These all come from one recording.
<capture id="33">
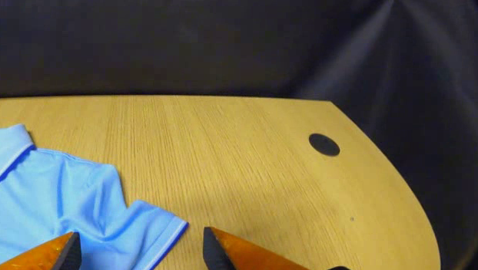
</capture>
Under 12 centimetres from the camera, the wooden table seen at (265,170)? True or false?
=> False.
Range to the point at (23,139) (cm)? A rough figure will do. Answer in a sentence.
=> In camera coordinates, the point at (23,139) has a depth of 20 centimetres.
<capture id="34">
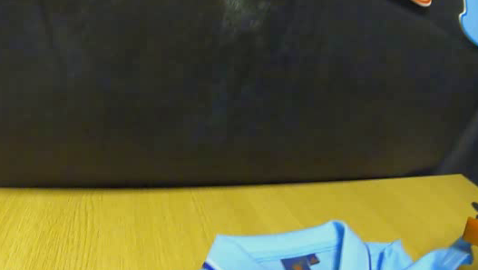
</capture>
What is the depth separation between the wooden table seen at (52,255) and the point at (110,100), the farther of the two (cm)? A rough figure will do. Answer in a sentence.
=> Relative to the camera, the point at (110,100) is deeper than the wooden table seen at (52,255) by 6 centimetres.
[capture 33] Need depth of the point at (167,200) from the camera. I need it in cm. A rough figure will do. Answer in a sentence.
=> The point at (167,200) sits 21 centimetres from the camera.
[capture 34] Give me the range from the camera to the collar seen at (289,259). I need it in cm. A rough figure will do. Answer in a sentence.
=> The collar seen at (289,259) has a depth from the camera of 24 centimetres.
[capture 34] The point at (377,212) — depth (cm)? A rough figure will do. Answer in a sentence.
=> The depth at the point at (377,212) is 35 centimetres.
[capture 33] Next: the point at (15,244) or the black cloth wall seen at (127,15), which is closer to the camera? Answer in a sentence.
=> The point at (15,244) and the black cloth wall seen at (127,15) differ in depth, and the closer of them is the point at (15,244).
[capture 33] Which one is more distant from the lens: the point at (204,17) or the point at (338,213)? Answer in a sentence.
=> Measured from the camera, the farther of the point at (204,17) and the point at (338,213) is the point at (204,17).
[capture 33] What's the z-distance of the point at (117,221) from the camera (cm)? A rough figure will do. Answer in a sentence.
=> Seen from the camera, the point at (117,221) lies at a depth of 18 centimetres.
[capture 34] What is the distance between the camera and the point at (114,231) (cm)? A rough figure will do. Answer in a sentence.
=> The z-distance from the camera to the point at (114,231) is 23 centimetres.
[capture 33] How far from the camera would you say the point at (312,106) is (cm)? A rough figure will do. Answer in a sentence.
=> The depth at the point at (312,106) is 47 centimetres.
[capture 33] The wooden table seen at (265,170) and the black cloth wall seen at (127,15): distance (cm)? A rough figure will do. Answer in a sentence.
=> The Euclidean distance from the wooden table seen at (265,170) to the black cloth wall seen at (127,15) measures 28 centimetres.
